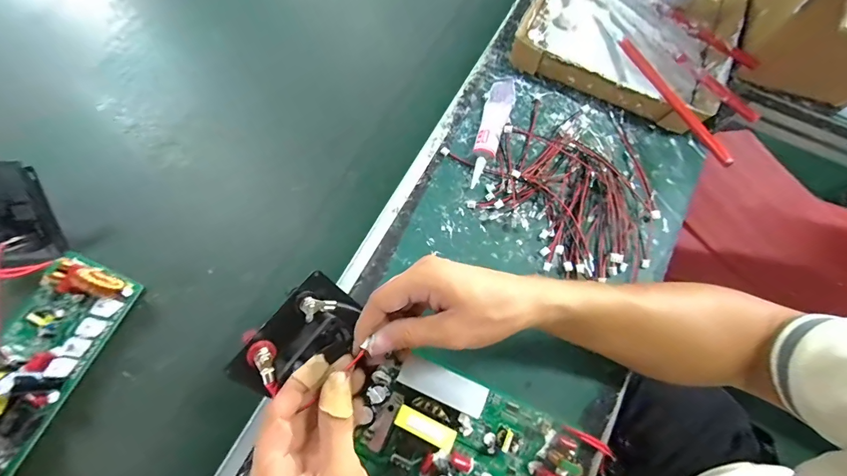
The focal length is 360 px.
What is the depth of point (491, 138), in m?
0.378
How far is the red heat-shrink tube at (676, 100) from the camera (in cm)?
38.7
